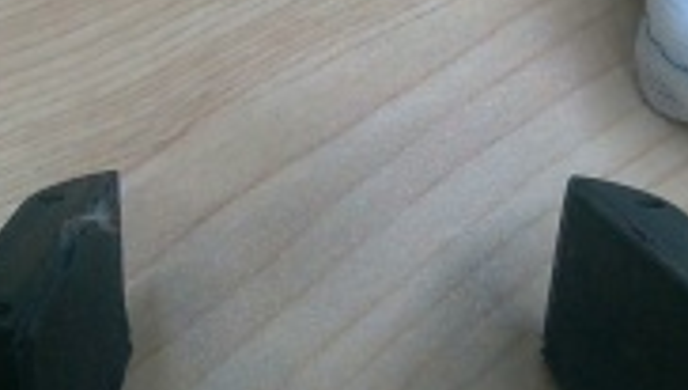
[request] How much depth separates the point at (557, 274) from the point at (372, 202)? A rough figure will do. Reply in plain English.
[reply] That's about 24 mm.
[request] In this picture, how far from the camera is the point at (251, 342)? A rough figure will do. Reply in plain English.
[reply] It's roughly 105 mm from the lens.
[request] What's the range from the camera to the point at (141, 293)? A rough figure will do. Reply in plain English.
[reply] Roughly 107 mm from the viewpoint.
